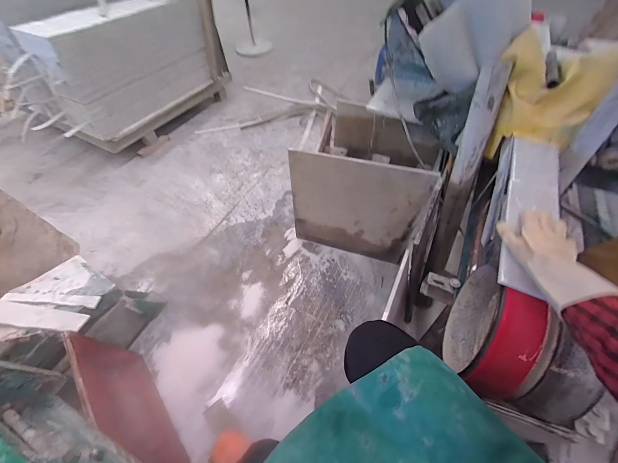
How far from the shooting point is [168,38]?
1.78 m

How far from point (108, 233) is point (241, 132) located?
3.699ft

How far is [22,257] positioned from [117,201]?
67.6 centimetres

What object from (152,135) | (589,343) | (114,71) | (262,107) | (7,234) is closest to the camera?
(589,343)

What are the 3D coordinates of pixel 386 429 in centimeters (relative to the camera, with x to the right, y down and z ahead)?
(11.8, 30.2, 40.5)

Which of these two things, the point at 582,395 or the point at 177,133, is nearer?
the point at 582,395

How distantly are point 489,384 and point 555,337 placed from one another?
0.17 m

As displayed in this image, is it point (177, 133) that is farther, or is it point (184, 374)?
point (177, 133)

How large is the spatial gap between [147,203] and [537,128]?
188.7 centimetres

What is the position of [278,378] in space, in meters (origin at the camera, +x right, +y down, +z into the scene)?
(-0.123, 0.597, 1.074)

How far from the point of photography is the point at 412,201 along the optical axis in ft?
3.33

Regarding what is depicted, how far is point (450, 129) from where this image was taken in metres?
0.87

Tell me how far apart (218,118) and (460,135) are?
186.5 centimetres

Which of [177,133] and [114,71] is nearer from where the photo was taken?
[114,71]

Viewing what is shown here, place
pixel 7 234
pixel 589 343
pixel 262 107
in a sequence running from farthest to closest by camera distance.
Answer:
pixel 262 107 → pixel 7 234 → pixel 589 343

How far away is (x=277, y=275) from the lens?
4.459 feet

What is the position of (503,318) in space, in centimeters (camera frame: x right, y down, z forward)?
(36.5, 16.4, 50.0)

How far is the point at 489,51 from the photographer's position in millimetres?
740

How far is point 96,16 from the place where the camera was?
4.772 feet

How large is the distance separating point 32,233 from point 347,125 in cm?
170.0

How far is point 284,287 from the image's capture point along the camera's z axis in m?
1.32

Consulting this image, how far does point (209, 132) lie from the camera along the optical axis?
2.02m

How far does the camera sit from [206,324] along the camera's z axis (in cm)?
119.3
